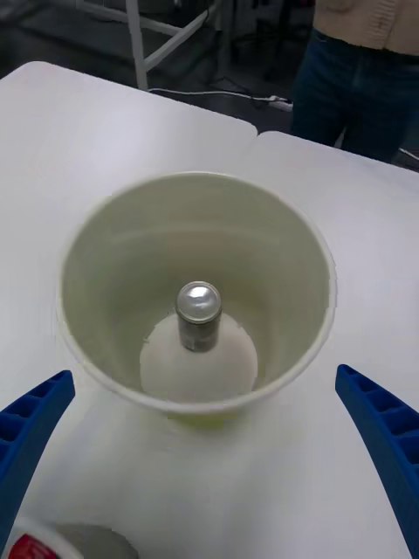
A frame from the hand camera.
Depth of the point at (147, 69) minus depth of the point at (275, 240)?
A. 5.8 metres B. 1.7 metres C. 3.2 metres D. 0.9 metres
B
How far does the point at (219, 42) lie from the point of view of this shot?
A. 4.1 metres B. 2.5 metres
B
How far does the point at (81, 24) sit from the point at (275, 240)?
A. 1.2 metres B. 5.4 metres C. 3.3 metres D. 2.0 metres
C
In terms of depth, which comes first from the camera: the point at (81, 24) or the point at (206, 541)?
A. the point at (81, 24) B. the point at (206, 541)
B
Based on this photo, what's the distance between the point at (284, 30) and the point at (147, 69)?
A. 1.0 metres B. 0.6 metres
A
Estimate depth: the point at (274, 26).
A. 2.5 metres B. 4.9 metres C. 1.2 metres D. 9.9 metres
A
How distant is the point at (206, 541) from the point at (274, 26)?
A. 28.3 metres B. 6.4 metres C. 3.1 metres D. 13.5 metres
C
